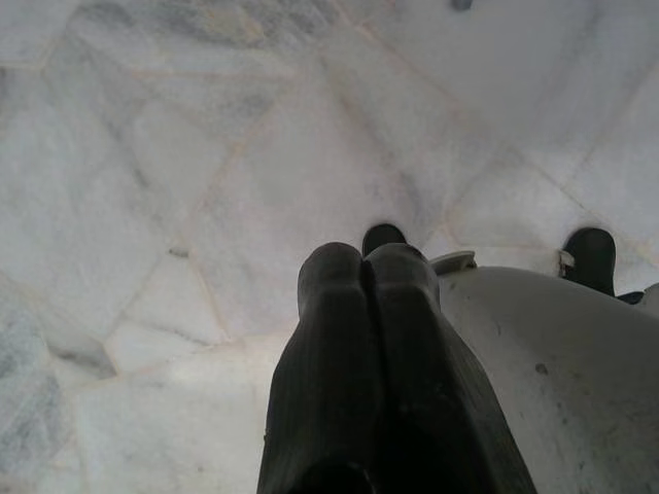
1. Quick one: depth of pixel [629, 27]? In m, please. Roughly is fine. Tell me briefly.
In this image, the depth of pixel [629, 27] is roughly 0.55 metres.
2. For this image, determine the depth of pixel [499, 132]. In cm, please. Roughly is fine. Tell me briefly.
The camera sees pixel [499, 132] at a depth of 57 centimetres.
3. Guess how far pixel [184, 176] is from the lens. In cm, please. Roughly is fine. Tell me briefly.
The z-distance from the camera to pixel [184, 176] is 61 centimetres.
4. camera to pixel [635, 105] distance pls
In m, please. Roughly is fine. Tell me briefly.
Seen from the camera, pixel [635, 105] lies at a depth of 0.56 metres.
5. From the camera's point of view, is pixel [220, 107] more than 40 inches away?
No.
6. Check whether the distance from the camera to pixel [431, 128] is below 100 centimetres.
Yes.
